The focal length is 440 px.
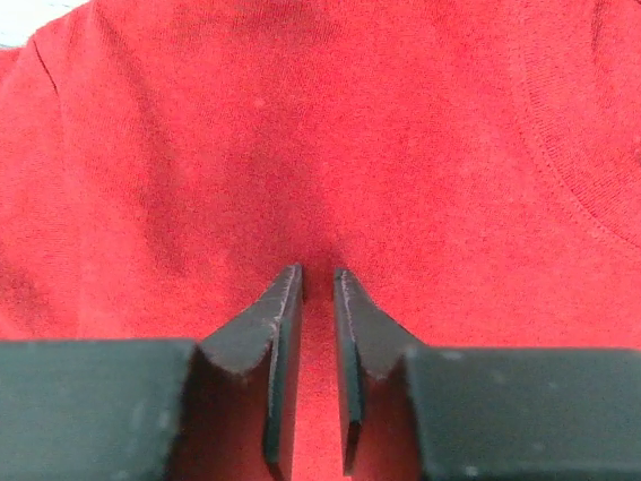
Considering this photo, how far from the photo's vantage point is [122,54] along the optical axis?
0.133 metres

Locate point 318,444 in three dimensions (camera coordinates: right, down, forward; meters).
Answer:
(-0.001, 0.074, 0.162)

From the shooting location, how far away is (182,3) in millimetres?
130

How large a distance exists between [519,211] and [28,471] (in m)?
0.139

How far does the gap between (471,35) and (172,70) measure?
91 millimetres

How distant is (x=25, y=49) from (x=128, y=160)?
0.045m

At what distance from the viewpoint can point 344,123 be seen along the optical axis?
0.449ft

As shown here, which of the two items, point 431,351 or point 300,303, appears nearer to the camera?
point 431,351

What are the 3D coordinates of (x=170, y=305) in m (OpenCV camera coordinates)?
(-0.052, 0.022, 0.153)

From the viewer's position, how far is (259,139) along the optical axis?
5.48 inches

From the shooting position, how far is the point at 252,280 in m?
0.150

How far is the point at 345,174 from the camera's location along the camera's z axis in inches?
5.53

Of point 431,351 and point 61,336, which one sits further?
point 61,336

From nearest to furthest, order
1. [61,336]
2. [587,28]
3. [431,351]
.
[431,351]
[587,28]
[61,336]

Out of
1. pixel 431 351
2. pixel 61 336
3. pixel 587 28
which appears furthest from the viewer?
pixel 61 336

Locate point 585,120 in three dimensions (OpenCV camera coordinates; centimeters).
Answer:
(8.1, -3.6, 13.2)

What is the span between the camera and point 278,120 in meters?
0.138

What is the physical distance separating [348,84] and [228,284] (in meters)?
0.076

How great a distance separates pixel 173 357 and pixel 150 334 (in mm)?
130

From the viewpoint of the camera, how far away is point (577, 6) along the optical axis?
0.123 meters

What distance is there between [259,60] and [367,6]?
36mm

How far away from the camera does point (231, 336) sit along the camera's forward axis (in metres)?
0.088
